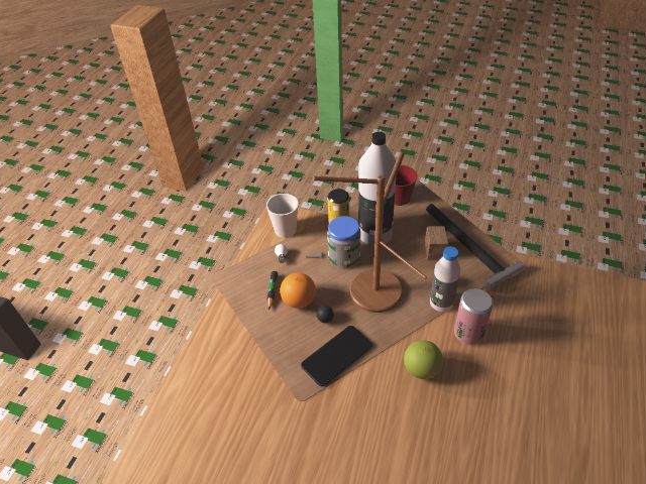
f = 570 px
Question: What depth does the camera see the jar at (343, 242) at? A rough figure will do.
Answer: 4 feet

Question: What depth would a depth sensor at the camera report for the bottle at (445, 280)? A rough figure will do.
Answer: 4 feet

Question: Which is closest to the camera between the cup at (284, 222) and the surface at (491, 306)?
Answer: The surface at (491, 306)

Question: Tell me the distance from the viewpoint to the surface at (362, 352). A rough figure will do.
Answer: 4 feet

